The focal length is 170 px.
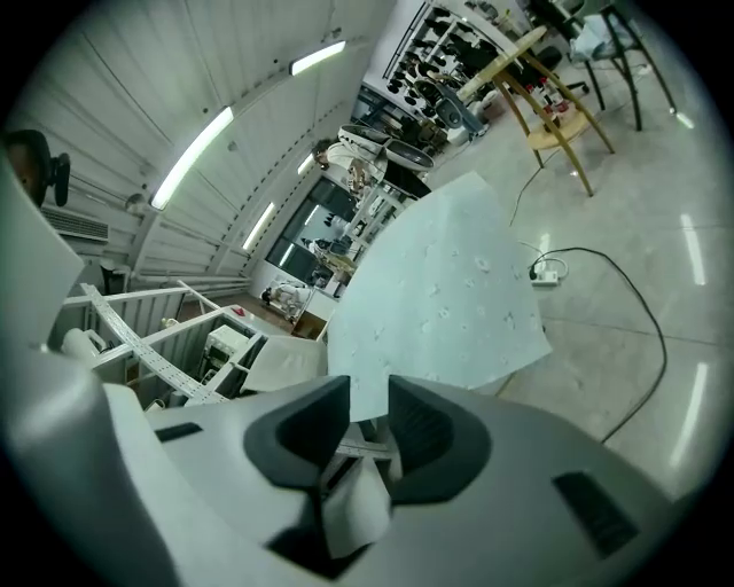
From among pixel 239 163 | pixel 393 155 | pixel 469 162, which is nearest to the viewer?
pixel 393 155

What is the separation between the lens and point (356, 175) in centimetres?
139.4

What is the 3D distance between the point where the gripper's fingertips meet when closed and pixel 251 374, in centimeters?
101.7

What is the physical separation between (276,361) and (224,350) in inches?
20.04

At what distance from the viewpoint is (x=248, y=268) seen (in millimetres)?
4273

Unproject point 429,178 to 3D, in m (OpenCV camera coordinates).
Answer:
(1.235, -2.214, 2.961)

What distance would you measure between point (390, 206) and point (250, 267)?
14.356 ft

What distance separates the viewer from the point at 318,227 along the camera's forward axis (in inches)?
186.36

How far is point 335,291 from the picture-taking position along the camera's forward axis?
5.35 meters

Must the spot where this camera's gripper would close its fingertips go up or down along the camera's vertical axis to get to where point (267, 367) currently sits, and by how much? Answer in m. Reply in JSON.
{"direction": "down", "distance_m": 0.396}

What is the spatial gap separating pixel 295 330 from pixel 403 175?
290.7 cm

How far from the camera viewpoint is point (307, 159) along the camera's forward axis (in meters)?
3.44

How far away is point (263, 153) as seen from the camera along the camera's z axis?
93.60 inches

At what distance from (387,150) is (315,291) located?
7.458ft

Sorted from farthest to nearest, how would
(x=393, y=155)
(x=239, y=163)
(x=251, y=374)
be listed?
(x=239, y=163), (x=393, y=155), (x=251, y=374)

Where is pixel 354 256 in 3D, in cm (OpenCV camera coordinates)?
(-39.6, -108.6, 549.0)

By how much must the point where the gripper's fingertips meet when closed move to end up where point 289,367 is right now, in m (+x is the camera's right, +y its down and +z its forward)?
(-0.454, 0.409, 0.816)

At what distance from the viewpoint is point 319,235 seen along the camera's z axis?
477.6cm

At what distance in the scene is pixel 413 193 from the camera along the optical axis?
1394 millimetres

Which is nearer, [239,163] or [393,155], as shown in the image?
[393,155]

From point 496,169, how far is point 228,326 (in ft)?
9.58

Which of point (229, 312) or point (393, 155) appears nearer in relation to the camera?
point (393, 155)

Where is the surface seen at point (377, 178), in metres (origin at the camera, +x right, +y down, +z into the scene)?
(0.094, -0.983, 1.361)

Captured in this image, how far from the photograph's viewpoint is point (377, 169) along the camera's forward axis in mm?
1281

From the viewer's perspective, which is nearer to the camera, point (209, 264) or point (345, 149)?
point (345, 149)

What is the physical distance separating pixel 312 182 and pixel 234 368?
5190 mm

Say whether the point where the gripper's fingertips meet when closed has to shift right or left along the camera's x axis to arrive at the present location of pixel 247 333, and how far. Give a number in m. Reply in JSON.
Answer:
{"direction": "left", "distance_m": 1.130}
